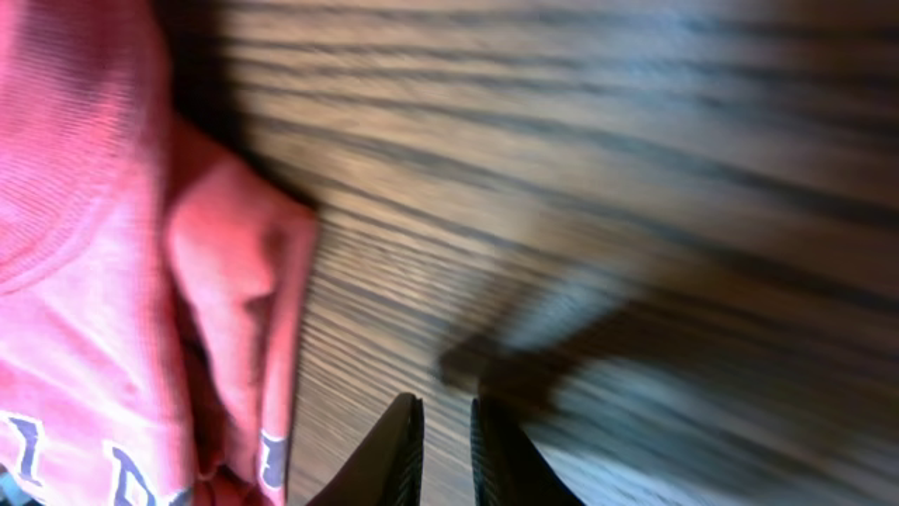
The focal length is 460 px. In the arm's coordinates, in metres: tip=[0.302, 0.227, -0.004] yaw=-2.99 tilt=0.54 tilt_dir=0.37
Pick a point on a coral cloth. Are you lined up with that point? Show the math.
Coral cloth: pixel (158, 245)
Going straight down, the gripper lands at: (461, 395)
Error right in the image ~ -0.060 m
Error up in the image ~ 0.031 m
Image right, in the arm's axes = (cos(yaw), sin(yaw)) = (cos(-2.99), sin(-2.99)) = (-0.989, -0.151)
Image up, in the arm's axes = (-sin(yaw), cos(yaw)) = (0.151, -0.989)
Move = error right * image right + error up * image up = -0.060 * (-0.989, -0.151) + 0.031 * (0.151, -0.989) = (0.064, -0.022) m
New position = tip + move = (0.302, 0.227) + (0.064, -0.022) = (0.366, 0.205) m
Length of the move = sqrt(0.064**2 + (-0.022)**2) = 0.068 m
Lined up (within 0.02 m)? 0.068 >= 0.02, so no
